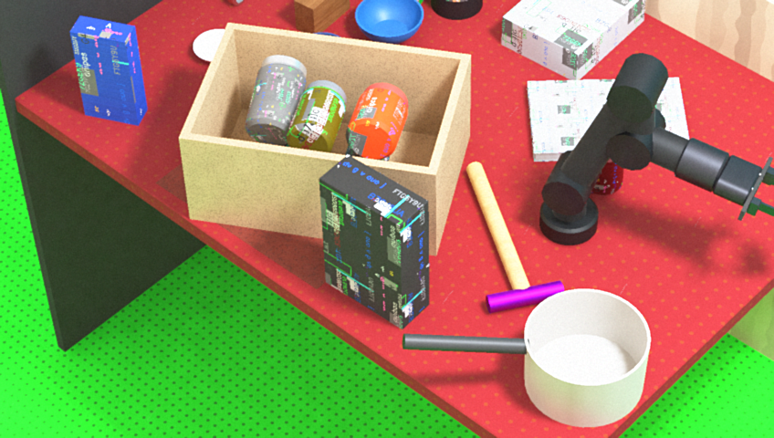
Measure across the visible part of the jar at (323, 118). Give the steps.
Actual span ≈ 6.7 cm
Endpoints: (296, 109), (339, 124)
Span in the image = √((339 - 296)² + (124 - 109)²) = 46 px
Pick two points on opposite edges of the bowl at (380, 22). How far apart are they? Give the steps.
Actual span ≈ 10.5 cm
Endpoints: (357, 22), (421, 22)
Span in the image = 421 - 357 = 64 px
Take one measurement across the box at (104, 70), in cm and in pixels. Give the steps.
Actual span ≈ 10.2 cm
Endpoints: (77, 75), (140, 65)
Span in the image = √((140 - 77)² + (75 - 65)²) = 64 px
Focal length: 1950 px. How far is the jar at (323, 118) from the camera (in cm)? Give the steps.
Depth = focal length · actual span / span in the image = 1950 · 6.7 / 46 = 284.0 cm
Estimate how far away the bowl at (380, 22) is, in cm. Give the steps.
Depth = focal length · actual span / span in the image = 1950 · 10.5 / 64 = 319.9 cm
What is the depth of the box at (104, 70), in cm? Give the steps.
Depth = focal length · actual span / span in the image = 1950 · 10.2 / 64 = 310.8 cm
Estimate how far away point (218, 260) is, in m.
3.740
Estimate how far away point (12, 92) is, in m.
3.128
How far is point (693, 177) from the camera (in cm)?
271.0
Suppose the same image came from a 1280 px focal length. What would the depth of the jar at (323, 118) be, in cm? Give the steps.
Depth = focal length · actual span / span in the image = 1280 · 6.7 / 46 = 186.4 cm
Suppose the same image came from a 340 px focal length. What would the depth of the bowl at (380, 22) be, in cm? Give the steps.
Depth = focal length · actual span / span in the image = 340 · 10.5 / 64 = 55.8 cm
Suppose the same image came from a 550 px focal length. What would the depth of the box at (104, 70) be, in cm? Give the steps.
Depth = focal length · actual span / span in the image = 550 · 10.2 / 64 = 87.7 cm
